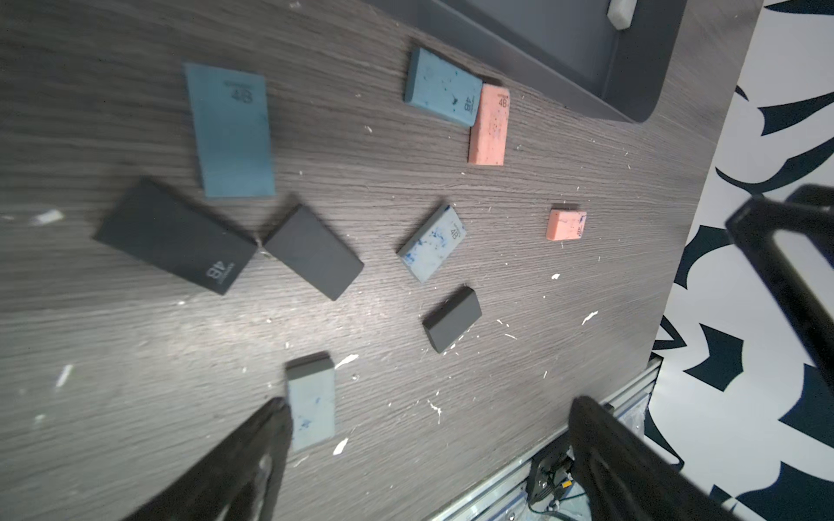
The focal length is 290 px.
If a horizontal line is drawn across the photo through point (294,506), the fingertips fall above it.
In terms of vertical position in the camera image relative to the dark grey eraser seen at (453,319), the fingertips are further down.
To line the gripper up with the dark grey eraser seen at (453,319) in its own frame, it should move 0.021 meters right and 0.048 meters down.
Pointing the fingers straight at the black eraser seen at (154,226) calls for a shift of 0.100 meters left and 0.047 meters up.
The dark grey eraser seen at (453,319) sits 0.116 meters from the gripper's fingertips.
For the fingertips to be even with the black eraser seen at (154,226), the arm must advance 0.037 meters.
